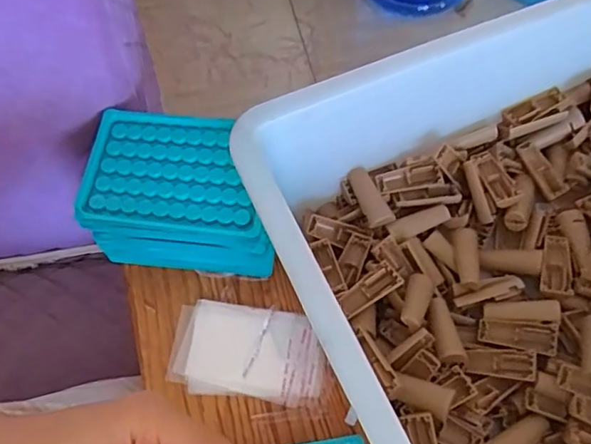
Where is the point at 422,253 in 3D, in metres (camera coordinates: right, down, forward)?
(0.094, 0.024, 0.433)

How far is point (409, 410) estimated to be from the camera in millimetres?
363

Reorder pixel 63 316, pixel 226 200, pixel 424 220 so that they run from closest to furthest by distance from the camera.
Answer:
pixel 226 200, pixel 424 220, pixel 63 316

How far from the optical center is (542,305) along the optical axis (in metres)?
0.41

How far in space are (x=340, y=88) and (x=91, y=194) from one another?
189mm

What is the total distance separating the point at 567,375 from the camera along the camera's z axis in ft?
1.24

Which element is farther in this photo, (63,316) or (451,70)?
(63,316)

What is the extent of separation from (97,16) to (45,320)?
0.29 metres

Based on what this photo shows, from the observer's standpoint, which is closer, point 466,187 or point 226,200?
point 226,200

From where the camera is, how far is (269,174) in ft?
1.17

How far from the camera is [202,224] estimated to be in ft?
1.30

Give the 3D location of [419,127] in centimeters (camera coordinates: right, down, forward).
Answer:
(9.5, -7.2, 45.2)

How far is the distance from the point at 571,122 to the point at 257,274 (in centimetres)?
27.3

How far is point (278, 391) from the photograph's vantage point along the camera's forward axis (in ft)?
1.35

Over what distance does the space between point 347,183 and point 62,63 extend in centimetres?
22.8

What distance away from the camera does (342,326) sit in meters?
0.31

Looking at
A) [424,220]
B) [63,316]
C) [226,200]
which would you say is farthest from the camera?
[63,316]

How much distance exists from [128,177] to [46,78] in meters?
0.09

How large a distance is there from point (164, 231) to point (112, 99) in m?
0.12

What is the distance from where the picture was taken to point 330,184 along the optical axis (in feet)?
1.49

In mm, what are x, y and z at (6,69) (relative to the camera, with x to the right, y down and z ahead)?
(-203, -107, 395)

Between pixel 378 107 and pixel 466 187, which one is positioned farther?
pixel 466 187

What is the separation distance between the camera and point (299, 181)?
1.405ft
